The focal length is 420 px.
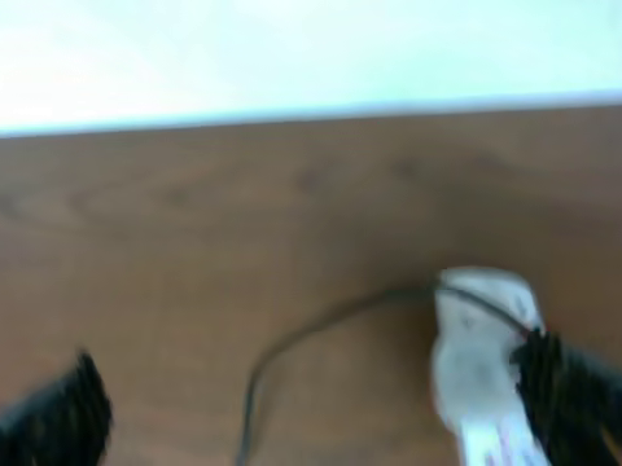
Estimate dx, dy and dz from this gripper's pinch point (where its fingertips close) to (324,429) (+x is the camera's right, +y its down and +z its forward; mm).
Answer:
(12, 101, 195)

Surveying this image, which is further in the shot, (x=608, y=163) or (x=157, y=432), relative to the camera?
(x=608, y=163)

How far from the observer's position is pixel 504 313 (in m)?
0.293

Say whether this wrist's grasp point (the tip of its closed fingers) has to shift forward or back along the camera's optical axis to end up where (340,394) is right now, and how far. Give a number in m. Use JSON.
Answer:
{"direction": "forward", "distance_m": 0.208}

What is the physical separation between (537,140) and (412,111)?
12.6 cm

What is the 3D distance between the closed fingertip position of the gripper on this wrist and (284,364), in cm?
23.3

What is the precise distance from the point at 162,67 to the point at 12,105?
19.9 cm

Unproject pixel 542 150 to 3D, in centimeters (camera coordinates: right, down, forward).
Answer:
(22.5, -8.0, 41.3)

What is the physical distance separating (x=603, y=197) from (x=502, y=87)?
0.144 metres

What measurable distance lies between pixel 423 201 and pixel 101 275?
30.2cm

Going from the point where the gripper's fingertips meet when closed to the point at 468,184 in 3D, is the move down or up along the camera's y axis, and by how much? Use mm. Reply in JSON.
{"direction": "up", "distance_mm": 80}

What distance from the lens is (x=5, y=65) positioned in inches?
16.72

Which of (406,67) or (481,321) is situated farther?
(406,67)

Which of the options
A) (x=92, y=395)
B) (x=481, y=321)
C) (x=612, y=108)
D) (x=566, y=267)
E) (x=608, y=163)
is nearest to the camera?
(x=92, y=395)

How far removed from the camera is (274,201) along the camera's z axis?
40.5cm

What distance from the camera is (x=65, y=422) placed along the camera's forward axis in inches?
3.00

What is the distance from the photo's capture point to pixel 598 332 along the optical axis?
313 millimetres

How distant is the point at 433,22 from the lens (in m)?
0.378

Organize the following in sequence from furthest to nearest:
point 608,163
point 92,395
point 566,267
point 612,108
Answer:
point 612,108 > point 608,163 > point 566,267 > point 92,395

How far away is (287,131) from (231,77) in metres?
0.080

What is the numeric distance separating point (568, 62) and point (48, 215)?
1.757 feet

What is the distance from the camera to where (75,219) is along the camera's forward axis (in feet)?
1.361

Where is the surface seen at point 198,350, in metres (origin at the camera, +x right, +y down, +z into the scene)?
(-0.088, 0.092, 0.328)

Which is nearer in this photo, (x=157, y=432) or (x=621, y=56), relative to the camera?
(x=157, y=432)

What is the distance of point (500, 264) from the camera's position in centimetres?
34.9

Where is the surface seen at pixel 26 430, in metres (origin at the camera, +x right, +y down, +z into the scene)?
(-0.046, 0.032, 0.066)

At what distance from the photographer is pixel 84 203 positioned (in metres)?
0.425
